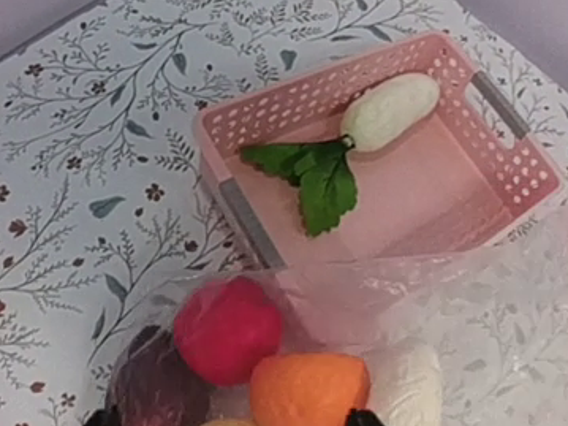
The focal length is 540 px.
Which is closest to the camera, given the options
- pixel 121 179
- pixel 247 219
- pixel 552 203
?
pixel 247 219

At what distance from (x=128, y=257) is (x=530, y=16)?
24.22 inches

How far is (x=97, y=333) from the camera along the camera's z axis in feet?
1.336

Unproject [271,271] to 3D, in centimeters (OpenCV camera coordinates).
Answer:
(-0.9, 4.1, 37.9)

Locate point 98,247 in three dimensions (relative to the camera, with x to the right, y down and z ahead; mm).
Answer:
(-156, 31, 439)

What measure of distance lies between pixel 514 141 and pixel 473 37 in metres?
0.175

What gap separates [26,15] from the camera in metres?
0.507

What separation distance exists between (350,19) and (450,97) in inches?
6.48

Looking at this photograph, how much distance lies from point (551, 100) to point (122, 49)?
0.531 metres

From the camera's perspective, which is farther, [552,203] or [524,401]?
[552,203]

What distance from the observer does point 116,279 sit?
430mm

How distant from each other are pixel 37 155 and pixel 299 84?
0.251 meters

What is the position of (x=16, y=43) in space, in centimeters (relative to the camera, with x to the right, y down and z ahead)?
(-29.6, -18.5, 52.6)

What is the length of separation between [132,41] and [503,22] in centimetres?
52.3

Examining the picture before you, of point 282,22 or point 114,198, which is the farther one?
point 282,22

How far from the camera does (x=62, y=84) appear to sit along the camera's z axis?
0.502 meters

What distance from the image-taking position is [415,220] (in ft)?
1.671

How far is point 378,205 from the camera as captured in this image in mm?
509

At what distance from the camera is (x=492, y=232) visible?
52.2cm

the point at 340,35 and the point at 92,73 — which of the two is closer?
the point at 92,73

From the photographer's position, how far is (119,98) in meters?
0.508

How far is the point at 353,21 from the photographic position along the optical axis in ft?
2.042

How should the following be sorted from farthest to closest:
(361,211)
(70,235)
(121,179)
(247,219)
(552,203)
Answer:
(552,203) → (361,211) → (121,179) → (70,235) → (247,219)
